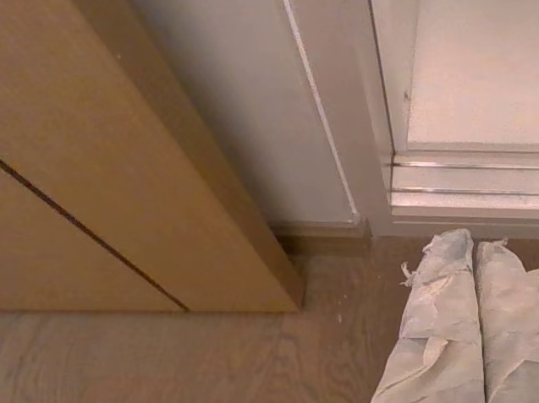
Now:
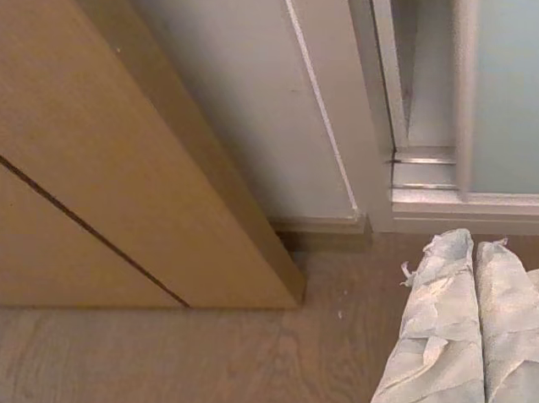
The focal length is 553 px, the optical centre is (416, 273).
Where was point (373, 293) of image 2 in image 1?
[373, 297]
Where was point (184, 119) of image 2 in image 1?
[185, 124]
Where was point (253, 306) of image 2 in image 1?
[253, 309]
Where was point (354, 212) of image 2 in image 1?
[354, 216]
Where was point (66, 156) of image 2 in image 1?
[66, 161]
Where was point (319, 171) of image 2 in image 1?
[318, 176]
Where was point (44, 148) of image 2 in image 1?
[45, 153]
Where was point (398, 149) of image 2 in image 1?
[398, 153]
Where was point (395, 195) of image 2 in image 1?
[394, 199]
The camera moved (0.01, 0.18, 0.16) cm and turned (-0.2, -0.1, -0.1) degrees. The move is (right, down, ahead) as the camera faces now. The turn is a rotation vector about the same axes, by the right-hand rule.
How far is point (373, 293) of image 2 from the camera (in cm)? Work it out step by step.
Match in image 1: (373, 297)
Lens distortion: small
Without the rotation = (373, 297) rotated by (0.2, 0.1, 0.1) degrees = (374, 295)
Shift in y = 295 - 293 = 2 px, too small to triangulate
Estimated depth ≈ 77.2 cm
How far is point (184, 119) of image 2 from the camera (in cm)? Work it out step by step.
Match in image 1: (185, 124)
Lens distortion: small
Without the rotation = (185, 124) rotated by (0.2, 0.1, 0.1) degrees = (186, 122)
Shift in y = 122 - 119 = 3 px, too small to triangulate
Estimated depth ≈ 42.2 cm
